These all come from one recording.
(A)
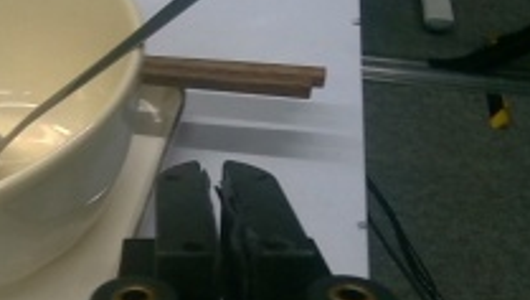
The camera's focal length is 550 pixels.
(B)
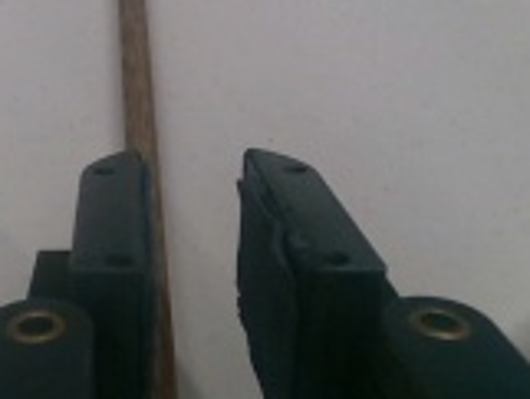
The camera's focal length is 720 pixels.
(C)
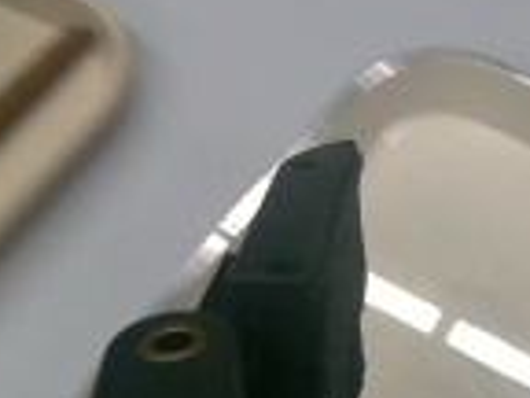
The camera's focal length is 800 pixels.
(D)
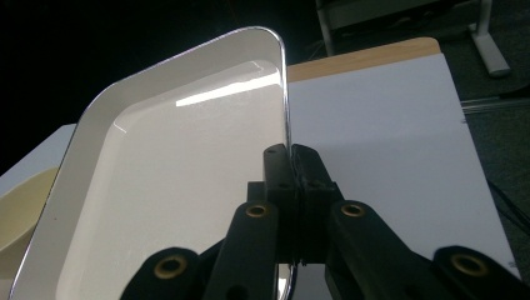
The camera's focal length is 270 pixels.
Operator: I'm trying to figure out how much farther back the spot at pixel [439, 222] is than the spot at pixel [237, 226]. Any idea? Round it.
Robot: 0.11 m
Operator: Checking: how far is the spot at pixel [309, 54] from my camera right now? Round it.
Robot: 1.88 m
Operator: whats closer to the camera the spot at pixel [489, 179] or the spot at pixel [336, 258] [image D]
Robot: The spot at pixel [336, 258]
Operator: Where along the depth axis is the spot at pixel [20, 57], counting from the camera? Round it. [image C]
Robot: 0.25 m
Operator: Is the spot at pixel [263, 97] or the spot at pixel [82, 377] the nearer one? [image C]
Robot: The spot at pixel [82, 377]
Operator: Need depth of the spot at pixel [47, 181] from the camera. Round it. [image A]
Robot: 0.12 m
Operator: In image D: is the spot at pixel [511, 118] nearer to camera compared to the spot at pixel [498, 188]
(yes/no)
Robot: No
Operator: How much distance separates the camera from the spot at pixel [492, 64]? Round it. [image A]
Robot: 1.35 m
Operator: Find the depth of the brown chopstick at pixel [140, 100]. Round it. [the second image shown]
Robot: 0.15 m
